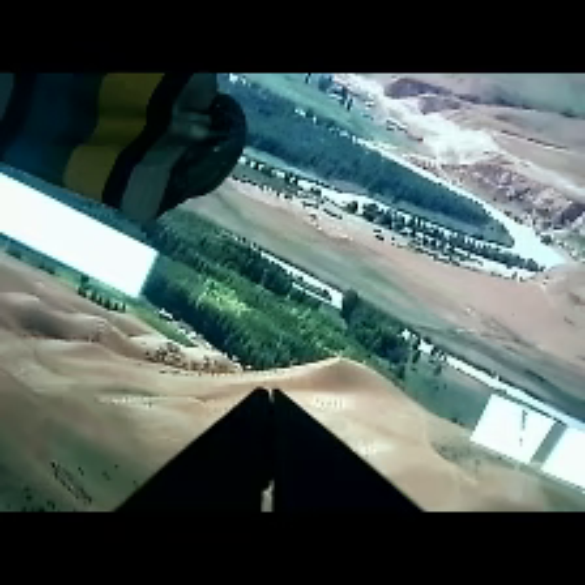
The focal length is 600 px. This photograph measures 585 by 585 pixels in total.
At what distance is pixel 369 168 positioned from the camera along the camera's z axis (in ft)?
1.29

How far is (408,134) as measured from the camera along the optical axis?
0.39 metres

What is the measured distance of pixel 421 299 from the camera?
403 millimetres

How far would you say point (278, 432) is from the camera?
134 mm

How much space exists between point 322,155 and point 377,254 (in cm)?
7.5

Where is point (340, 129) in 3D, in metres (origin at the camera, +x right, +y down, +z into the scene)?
(0.056, -0.128, 0.390)

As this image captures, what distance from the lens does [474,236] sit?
397mm

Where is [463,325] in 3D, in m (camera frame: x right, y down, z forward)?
(0.141, 0.000, 0.405)

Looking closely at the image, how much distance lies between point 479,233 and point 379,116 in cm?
10.1

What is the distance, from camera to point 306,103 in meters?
0.39

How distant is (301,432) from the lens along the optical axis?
0.432 ft

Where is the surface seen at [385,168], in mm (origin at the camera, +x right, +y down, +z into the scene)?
(86, -103, 393)

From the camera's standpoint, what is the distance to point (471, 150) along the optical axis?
0.39 m

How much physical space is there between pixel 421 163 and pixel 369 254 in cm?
6.7

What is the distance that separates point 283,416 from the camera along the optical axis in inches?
5.56

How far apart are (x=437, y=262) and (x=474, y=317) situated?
45 mm

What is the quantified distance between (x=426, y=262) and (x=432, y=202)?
3.9 cm
